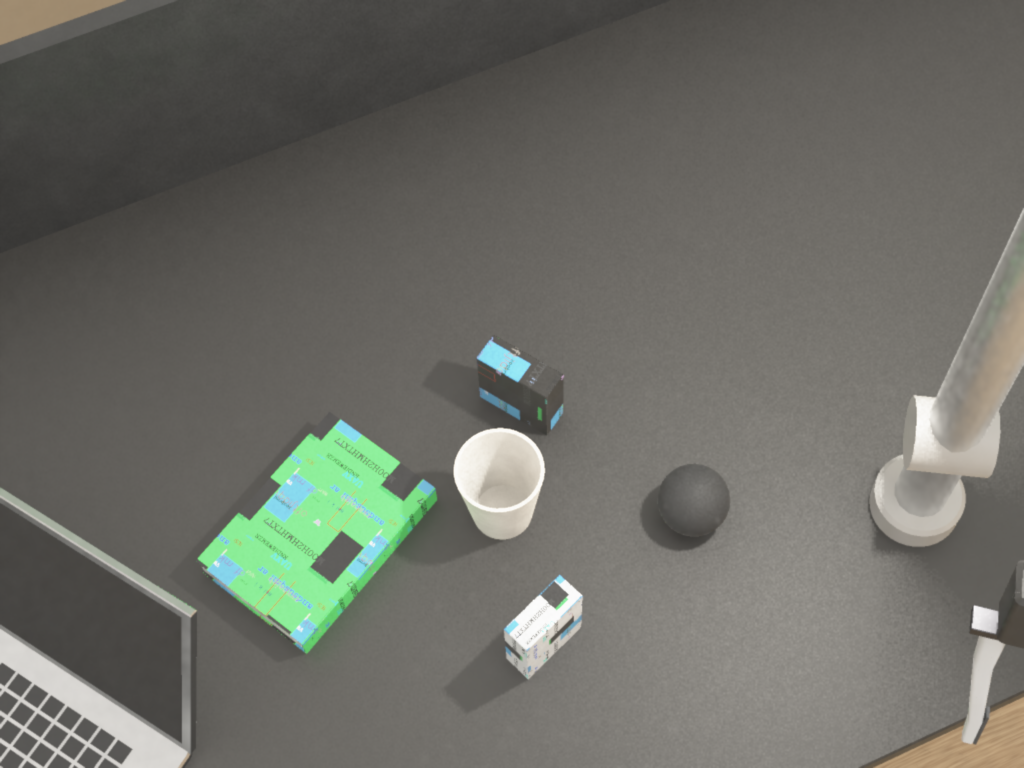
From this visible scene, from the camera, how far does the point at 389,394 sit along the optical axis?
1.598 meters

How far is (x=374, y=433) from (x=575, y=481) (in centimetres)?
20.0

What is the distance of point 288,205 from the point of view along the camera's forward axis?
1695 mm

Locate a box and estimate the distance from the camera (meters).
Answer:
(520, 384), 1.508 meters

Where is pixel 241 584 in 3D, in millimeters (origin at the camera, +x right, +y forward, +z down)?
(-245, 1485, 182)

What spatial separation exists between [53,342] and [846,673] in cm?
83.0

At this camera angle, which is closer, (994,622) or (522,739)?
(994,622)

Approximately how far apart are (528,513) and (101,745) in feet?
1.404

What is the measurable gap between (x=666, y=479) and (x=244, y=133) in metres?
0.570

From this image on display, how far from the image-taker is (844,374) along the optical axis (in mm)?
1595

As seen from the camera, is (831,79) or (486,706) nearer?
(486,706)

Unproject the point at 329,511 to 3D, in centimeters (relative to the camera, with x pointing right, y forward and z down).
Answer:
(-16.9, 151.4, 11.8)

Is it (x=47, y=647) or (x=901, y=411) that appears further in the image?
(x=901, y=411)

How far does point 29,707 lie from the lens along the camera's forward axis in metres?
1.458

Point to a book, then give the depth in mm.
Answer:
(317,531), 1506 mm

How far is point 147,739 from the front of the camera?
144.3 cm

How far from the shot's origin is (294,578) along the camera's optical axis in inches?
58.52

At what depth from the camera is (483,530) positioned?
4.986ft

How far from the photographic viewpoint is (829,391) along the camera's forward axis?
1588 mm
